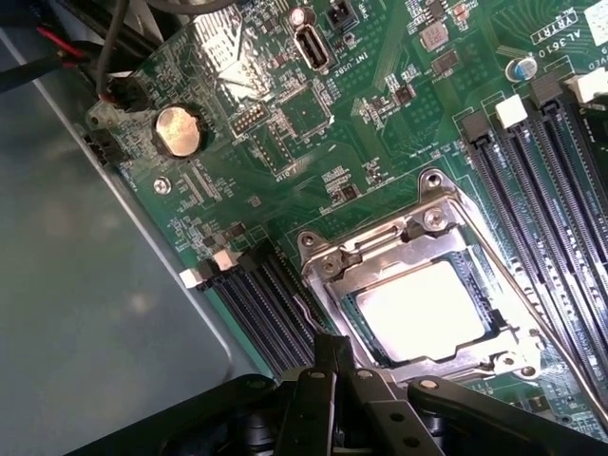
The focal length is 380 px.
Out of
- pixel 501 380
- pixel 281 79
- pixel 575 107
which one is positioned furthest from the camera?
pixel 501 380

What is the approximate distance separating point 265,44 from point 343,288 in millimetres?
100

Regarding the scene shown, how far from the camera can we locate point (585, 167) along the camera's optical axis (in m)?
0.13

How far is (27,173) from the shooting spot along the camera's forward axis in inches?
5.41

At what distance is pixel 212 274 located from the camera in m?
0.16

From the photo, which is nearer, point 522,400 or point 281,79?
point 281,79

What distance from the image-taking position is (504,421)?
3.12 inches

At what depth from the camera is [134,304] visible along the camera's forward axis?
0.505ft

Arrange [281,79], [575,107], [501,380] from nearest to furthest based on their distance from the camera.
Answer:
[575,107] → [281,79] → [501,380]

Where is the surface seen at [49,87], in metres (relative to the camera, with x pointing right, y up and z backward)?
(-0.109, 0.062, -0.159)

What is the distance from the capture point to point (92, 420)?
4.76 inches

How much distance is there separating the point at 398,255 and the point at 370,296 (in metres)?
0.02

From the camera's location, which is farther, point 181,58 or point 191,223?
point 191,223

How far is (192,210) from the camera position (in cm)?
17.1

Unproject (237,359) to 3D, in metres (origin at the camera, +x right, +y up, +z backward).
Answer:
(-0.034, -0.065, -0.190)

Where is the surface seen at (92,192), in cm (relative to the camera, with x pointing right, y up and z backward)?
(-9.0, 1.7, -15.9)

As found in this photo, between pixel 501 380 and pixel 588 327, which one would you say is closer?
pixel 588 327

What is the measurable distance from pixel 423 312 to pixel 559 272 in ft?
0.17

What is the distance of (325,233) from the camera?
0.525 feet

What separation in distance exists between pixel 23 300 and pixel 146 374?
0.169ft

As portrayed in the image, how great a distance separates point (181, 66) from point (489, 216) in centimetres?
13.3

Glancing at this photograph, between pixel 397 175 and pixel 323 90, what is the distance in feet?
0.14

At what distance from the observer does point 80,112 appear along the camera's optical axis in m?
0.17
